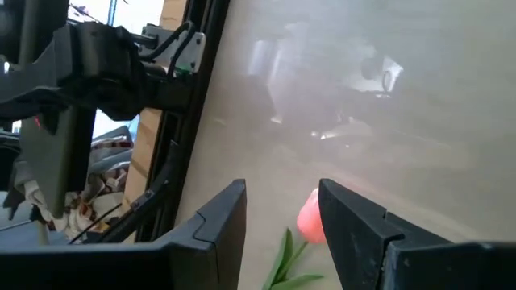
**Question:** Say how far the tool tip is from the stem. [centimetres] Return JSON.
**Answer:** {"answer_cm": 18.1}

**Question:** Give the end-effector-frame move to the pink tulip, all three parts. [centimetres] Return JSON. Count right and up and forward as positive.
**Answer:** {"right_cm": 2.7, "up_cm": -7.5, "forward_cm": 8.4}

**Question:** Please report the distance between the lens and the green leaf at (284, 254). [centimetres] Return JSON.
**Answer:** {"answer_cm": 25.1}

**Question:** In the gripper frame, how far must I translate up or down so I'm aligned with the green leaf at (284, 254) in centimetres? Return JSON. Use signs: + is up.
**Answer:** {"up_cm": -13.2}

